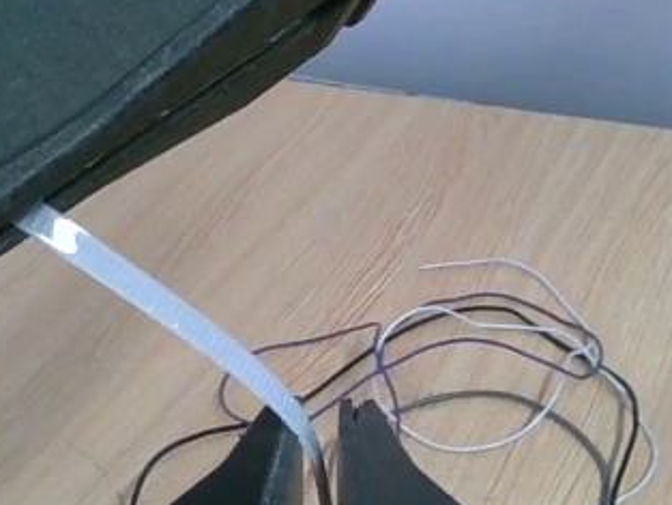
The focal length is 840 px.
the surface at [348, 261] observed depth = 498 millimeters
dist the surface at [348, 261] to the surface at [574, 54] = 284 millimeters
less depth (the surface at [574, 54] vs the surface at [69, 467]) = The surface at [69, 467]
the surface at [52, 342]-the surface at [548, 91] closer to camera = The surface at [52, 342]
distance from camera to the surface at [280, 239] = 521 millimeters
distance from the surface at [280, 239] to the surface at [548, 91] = 285 millimeters
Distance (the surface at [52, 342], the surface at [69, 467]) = 96 millimeters
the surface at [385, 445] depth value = 116 millimeters
